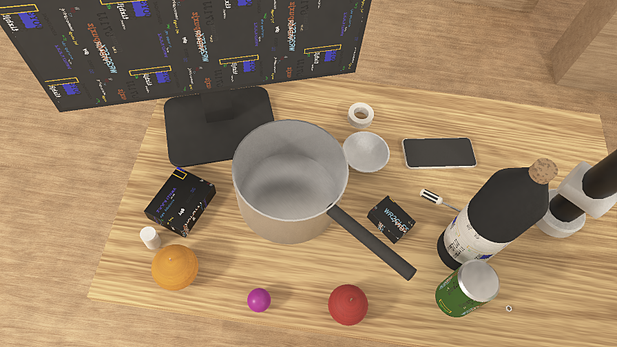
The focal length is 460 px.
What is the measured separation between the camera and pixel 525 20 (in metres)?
2.189

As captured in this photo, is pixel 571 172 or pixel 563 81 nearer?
pixel 571 172

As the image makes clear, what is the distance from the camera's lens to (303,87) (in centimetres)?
102.2

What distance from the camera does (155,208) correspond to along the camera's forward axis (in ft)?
2.709

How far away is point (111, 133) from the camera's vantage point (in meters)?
1.745

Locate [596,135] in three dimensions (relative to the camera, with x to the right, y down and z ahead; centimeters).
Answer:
(62.9, -8.3, 101.1)

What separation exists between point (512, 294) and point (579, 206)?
192 millimetres

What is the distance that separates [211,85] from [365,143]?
33.0cm

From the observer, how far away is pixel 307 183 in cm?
90.4

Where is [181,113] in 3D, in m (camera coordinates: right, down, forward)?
(-0.262, -0.124, 0.956)

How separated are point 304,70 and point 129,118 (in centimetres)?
114.9

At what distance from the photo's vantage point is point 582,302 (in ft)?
2.721

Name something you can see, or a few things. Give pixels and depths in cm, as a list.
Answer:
- can (467, 288): 70.2 cm
- screwdriver (435, 198): 89.2 cm
- bottle (498, 213): 64.6 cm
- box (390, 219): 85.1 cm

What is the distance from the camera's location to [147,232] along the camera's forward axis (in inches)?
31.21

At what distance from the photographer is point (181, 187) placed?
848 mm

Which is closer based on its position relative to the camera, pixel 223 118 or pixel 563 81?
pixel 223 118

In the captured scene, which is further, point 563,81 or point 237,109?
point 563,81

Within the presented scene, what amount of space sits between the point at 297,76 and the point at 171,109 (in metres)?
0.283
